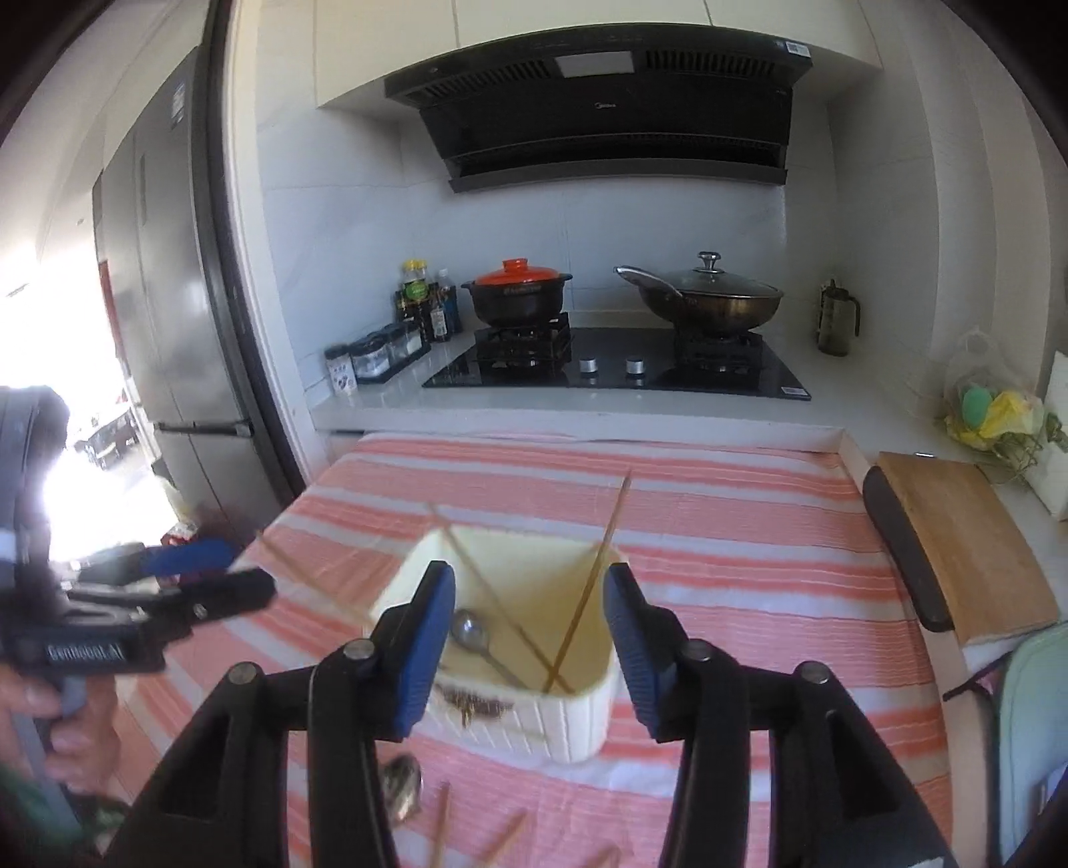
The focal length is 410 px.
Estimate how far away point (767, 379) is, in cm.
67.5
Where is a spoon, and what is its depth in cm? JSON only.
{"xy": [468, 631], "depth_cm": 34.7}
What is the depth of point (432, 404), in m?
0.73
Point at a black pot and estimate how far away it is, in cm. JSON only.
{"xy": [517, 296], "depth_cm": 80.8}
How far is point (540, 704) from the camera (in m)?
0.19
